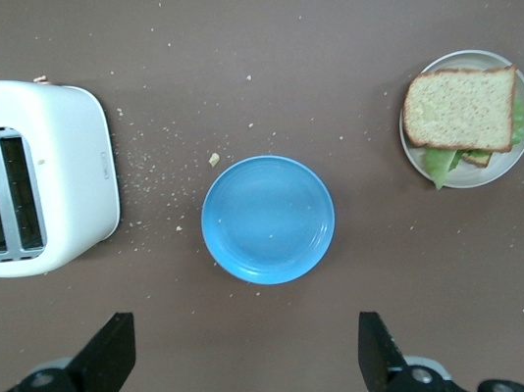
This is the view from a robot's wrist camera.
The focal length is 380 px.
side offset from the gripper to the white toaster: 9.8 inches left
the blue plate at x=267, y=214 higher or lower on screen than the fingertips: Higher
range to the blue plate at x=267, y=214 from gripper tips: 16.6 inches
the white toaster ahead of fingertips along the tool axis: 9.9 inches
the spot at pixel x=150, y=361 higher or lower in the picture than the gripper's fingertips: Lower
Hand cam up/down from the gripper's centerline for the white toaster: Up
